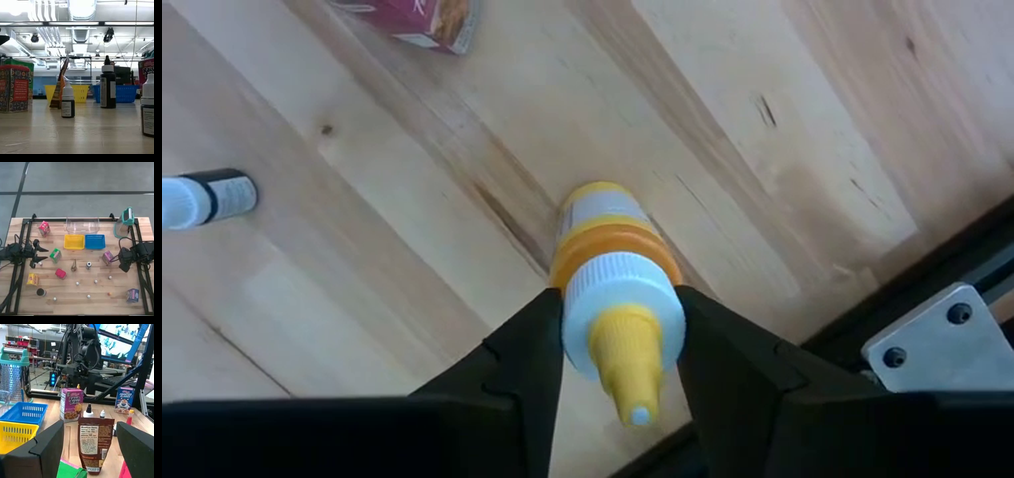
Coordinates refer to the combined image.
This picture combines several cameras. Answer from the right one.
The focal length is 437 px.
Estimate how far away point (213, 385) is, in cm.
19.8
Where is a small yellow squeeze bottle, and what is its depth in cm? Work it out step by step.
Location: (607, 299)
Opposite edges: (563, 314), (675, 292)
Apparent size = sqrt((675 - 563)^2 + (314 - 292)^2) = 114 px
Real size ≈ 2.4 cm
Distance = focal length * real size / apparent size = 437 * 2.4 / 114 = 9.2 cm
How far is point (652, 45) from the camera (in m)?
0.166
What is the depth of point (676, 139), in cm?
17.5
